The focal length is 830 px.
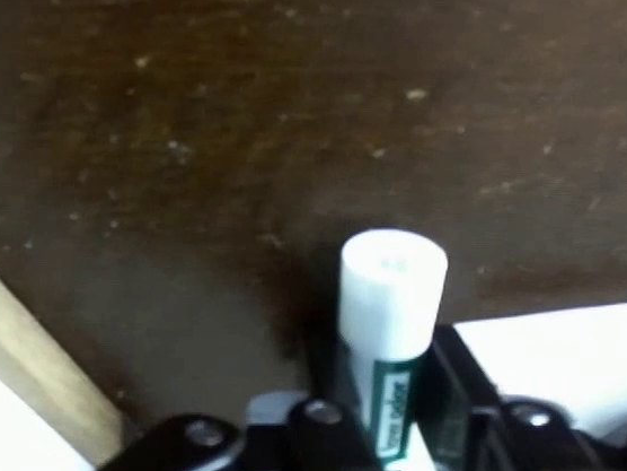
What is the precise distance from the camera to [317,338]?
0.161 meters

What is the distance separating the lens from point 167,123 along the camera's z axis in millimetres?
146

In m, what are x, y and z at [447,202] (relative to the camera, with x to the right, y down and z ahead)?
(0.026, -0.006, 0.168)

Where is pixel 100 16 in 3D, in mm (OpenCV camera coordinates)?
(-35, -36, 135)

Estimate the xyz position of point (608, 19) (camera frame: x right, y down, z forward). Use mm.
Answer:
(52, -38, 157)

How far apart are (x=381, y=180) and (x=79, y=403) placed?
0.239 feet

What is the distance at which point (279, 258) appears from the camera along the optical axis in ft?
0.541

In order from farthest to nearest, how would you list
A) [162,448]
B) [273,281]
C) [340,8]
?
[273,281]
[340,8]
[162,448]

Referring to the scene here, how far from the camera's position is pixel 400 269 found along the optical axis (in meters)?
0.151

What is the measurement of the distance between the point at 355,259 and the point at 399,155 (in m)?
0.022

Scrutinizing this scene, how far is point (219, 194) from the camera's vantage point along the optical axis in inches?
6.11

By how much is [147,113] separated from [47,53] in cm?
1.9

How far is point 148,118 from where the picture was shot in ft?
0.475

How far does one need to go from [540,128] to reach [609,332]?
0.053 m

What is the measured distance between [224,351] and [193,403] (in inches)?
0.61

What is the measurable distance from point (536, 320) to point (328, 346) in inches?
2.13

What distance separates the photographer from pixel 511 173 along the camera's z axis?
168 mm

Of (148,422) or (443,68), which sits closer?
(443,68)

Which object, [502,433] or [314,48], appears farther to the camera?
[314,48]

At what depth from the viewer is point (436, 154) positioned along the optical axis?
162 mm

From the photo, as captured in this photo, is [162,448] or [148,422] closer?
[162,448]

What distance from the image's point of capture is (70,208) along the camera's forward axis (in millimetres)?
149

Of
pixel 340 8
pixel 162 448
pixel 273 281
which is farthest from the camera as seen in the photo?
pixel 273 281
